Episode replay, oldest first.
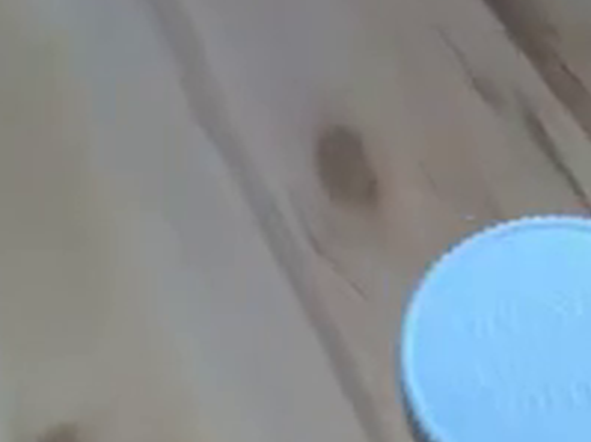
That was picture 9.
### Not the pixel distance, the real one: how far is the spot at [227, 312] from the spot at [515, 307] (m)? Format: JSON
{"value_m": 0.205}

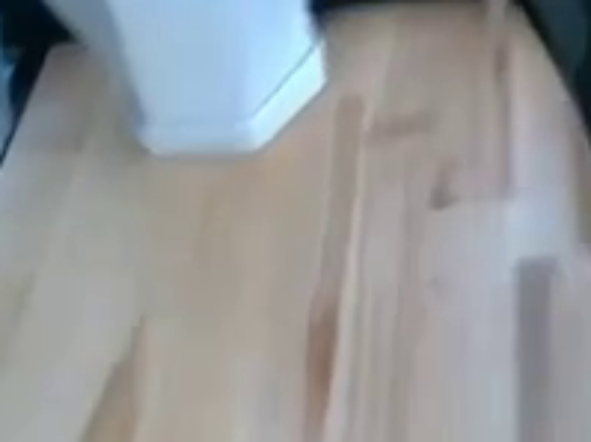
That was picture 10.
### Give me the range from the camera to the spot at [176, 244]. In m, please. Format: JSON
{"value_m": 0.544}

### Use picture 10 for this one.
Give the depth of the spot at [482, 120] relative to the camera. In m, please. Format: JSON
{"value_m": 0.548}

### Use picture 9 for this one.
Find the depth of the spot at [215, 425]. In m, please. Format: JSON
{"value_m": 0.257}

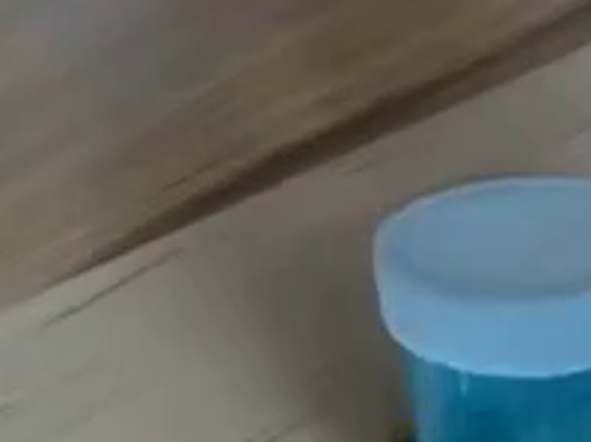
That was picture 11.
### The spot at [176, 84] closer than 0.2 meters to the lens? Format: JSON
{"value": true}

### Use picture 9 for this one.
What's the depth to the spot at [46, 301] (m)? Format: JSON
{"value_m": 0.297}

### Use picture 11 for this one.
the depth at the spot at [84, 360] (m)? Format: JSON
{"value_m": 0.098}

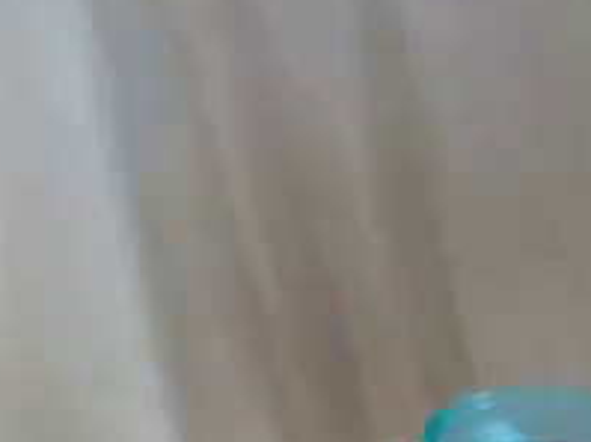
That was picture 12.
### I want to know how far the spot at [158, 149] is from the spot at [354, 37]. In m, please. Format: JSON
{"value_m": 0.038}

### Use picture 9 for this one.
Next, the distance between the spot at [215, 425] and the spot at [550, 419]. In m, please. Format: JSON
{"value_m": 0.196}

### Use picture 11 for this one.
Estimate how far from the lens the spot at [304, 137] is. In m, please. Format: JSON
{"value_m": 0.091}

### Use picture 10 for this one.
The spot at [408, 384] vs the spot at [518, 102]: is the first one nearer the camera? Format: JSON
{"value": true}

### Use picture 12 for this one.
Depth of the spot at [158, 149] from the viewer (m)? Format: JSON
{"value_m": 0.171}

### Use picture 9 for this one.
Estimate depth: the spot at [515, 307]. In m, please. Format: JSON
{"value_m": 0.075}

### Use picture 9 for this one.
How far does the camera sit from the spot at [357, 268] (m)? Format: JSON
{"value_m": 0.271}

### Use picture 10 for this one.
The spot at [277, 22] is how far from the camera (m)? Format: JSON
{"value_m": 0.549}

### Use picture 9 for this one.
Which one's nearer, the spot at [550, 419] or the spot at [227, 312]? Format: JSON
{"value": "spot at [550, 419]"}

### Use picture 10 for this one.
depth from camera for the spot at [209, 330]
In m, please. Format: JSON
{"value_m": 0.497}

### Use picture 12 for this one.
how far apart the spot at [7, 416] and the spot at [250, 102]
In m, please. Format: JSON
{"value_m": 0.069}

